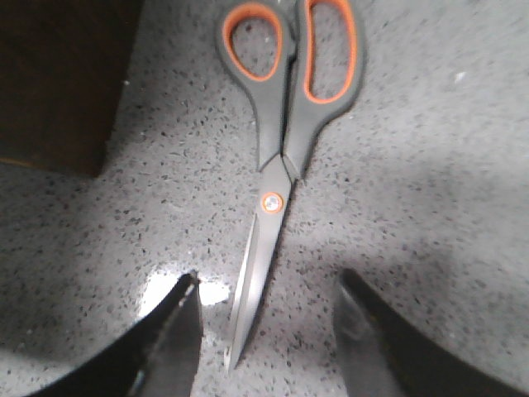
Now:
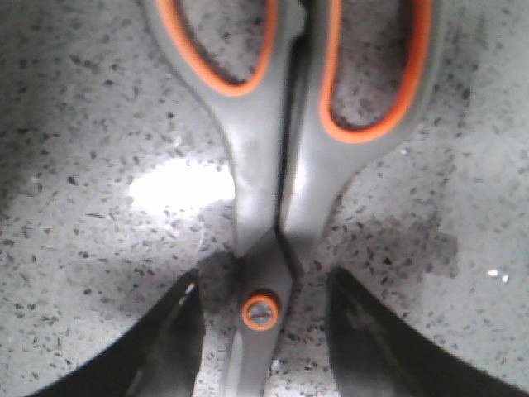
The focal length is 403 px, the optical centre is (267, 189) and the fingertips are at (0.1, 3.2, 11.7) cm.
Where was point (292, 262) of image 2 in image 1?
[289, 173]
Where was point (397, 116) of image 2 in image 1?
[344, 90]
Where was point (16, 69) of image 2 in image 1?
[142, 75]
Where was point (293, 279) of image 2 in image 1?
[290, 184]
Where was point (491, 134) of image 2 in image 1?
[397, 107]
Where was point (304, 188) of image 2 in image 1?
[296, 129]
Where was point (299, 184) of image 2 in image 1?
[293, 128]
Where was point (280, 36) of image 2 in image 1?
[283, 53]
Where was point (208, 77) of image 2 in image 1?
[246, 73]
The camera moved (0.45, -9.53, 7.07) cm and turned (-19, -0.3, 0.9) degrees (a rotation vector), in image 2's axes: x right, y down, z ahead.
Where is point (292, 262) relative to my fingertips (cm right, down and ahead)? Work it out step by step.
In image 1: (289, 173)
Lens distortion: small
With the camera's turn undone = (289, 173) rotated by (19, 0.3, -0.9) degrees = (291, 32)
Shift in y = 32 − 262 = -230 px
Pixels from centre = 32 − 189 = -157 px
Depth = (focal length × move down − pixels from centre × move ahead) / shift = (403 × (-9.53) − (-157) × 7.07) / (-230) = (-3840.59 − (-1109.99)) / (-230) = -2730.6 / (-230) = 11.9 cm
Right of the camera = (x − centre x) × depth / focal length = (292 − 267) × 11.9 / 403 = 0.7 cm
Down from the camera = (y − centre y) × depth / focal length = (262 − 189) × 11.9 / 403 = 2.2 cm
Offset = (right, down, depth) − fingertips = (0.7, 2.2, 11.9) − (0.1, 3.2, 11.7) = (0.6, -1.0, 0.2) cm
If I closed now, would that point be between the fingertips? maybe
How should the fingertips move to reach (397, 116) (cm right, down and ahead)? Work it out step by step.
In image 1: (344, 90)
Lens distortion: small
With the camera's turn undone = (344, 90) rotated by (19, 0.3, -0.9) degrees = (355, -72)
Shift in y = -72 − 116 = -188 px
Pixels from centre = -72 − 189 = -261 px
Depth = (focal length × move down − pixels from centre × move ahead) / shift = (403 × (-9.53) − (-261) × 7.07) / (-188) = (-3840.59 − (-1845.27)) / (-188) = -1995.32 / (-188) = 10.6 cm
Right of the camera = (x − centre x) × depth / focal length = (397 − 267) × 10.6 / 403 = 3.4 cm
Down from the camera = (y − centre y) × depth / focal length = (116 − 189) × 10.6 / 403 = -1.9 cm
Offset = (right, down, depth) − fingertips = (3.4, -1.9, 10.6) − (0.1, 3.2, 11.7) = (3.3, -5.1, -1.1) cm
If I closed now, would that point be between the fingertips? no
